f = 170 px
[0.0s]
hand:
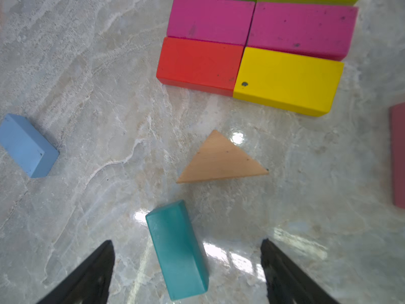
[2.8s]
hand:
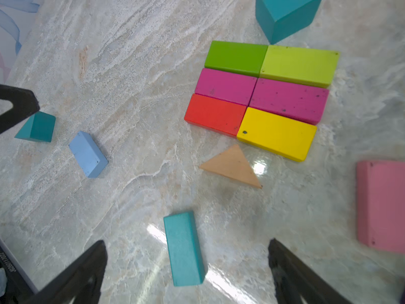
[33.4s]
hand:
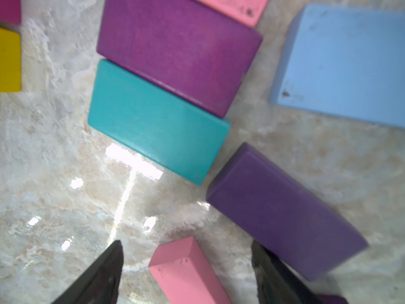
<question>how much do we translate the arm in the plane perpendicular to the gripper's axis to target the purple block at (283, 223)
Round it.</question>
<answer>4 cm right, 3 cm up</answer>
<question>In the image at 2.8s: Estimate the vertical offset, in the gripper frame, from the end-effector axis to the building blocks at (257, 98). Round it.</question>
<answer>6 cm up</answer>
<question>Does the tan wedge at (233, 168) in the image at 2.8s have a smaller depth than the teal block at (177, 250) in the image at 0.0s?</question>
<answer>No</answer>
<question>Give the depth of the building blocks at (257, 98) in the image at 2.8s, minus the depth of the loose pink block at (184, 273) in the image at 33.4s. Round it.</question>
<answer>7 cm</answer>
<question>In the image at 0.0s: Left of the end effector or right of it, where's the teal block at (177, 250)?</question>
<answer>Left</answer>
